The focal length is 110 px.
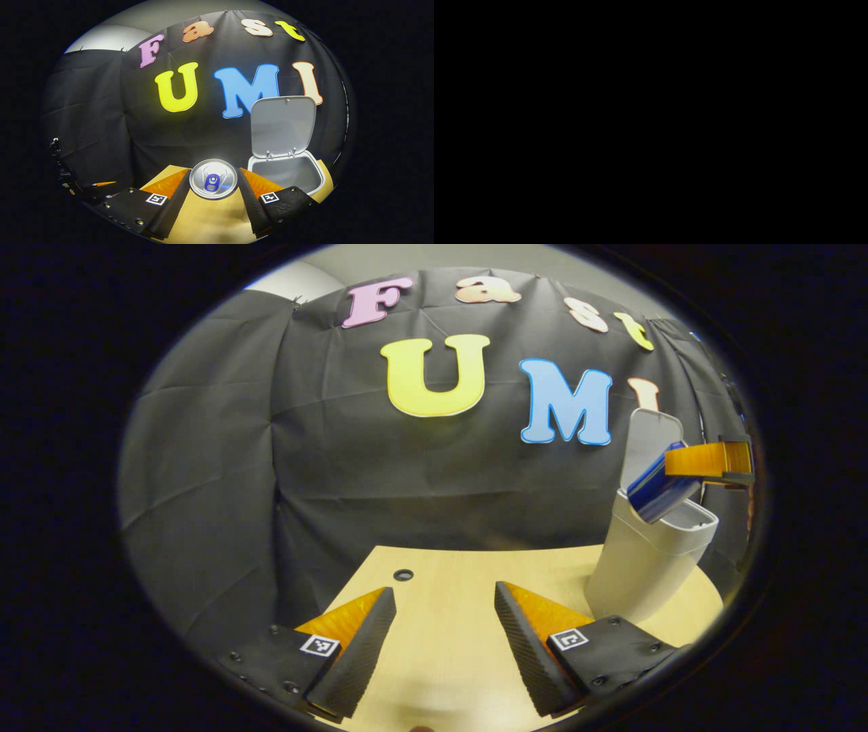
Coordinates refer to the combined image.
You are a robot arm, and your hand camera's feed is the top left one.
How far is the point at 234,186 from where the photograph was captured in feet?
0.35

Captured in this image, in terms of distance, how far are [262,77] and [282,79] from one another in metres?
0.11

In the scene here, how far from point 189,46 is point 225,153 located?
0.77 m

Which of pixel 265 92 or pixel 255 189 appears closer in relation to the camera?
pixel 255 189

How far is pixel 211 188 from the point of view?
105mm

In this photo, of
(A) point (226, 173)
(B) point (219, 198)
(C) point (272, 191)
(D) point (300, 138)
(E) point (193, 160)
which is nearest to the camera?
(C) point (272, 191)

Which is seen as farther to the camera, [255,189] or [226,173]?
[226,173]

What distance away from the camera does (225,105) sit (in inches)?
21.24

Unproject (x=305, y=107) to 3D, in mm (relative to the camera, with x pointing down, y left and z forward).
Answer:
(-50, -227, 198)

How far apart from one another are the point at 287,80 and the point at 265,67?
13.3cm

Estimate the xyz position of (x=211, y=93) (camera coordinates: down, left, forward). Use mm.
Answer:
(-184, 20, 535)

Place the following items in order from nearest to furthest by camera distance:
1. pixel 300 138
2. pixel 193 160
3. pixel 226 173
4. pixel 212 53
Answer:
pixel 226 173
pixel 300 138
pixel 212 53
pixel 193 160

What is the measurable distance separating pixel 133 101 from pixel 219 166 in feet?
2.77

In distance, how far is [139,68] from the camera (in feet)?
1.87

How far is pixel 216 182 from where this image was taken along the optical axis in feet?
0.36

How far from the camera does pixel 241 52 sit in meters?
0.43

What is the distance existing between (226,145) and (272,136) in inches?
14.90

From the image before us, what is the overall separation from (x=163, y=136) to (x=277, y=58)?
2.948 ft

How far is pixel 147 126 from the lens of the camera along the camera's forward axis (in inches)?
27.07

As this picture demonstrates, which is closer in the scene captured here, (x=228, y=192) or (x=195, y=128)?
(x=228, y=192)

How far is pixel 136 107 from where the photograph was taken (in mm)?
643

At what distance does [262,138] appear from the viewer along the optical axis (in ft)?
0.87

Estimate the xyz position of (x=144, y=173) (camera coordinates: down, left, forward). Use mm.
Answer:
(536, 680, 773)
